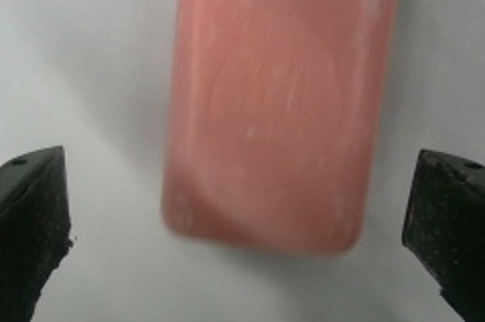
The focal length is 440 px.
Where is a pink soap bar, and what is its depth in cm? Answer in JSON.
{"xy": [287, 5], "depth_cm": 10.3}
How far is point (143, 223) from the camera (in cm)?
14.7
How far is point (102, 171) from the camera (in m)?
0.145
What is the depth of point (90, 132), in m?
0.143
